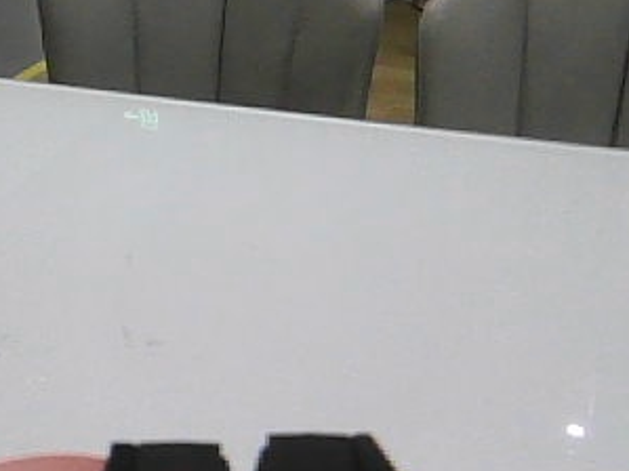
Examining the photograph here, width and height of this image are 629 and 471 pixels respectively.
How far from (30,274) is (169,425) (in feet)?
0.625

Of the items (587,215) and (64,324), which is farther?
(587,215)

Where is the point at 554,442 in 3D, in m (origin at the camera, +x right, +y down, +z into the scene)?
(0.122, 0.106, 0.548)

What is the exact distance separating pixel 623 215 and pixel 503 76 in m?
0.533

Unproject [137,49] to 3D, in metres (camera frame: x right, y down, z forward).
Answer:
(-0.250, -0.264, 1.453)

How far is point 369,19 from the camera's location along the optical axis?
1.273 m

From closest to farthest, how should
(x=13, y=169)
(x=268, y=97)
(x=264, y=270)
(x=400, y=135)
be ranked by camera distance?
(x=264, y=270)
(x=13, y=169)
(x=400, y=135)
(x=268, y=97)

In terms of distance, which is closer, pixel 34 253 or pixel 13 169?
pixel 34 253

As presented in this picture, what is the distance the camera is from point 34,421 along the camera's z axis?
540mm

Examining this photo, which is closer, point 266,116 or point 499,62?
point 266,116

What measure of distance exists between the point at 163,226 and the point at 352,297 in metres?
0.162

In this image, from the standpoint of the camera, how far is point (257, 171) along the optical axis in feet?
2.741

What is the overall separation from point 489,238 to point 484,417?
0.678ft

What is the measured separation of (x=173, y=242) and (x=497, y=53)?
67.0 cm

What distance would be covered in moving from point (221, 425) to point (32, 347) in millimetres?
133

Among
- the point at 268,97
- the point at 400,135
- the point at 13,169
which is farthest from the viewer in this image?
the point at 268,97

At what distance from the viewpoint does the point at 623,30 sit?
128.7 cm

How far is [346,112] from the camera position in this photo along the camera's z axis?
4.345 ft

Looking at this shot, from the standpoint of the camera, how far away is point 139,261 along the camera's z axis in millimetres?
697

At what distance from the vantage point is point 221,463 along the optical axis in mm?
108

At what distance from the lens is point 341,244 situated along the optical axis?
0.729 meters

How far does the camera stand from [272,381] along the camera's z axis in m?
0.582

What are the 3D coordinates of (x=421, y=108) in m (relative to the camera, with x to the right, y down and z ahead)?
(0.129, -0.154, 1.273)
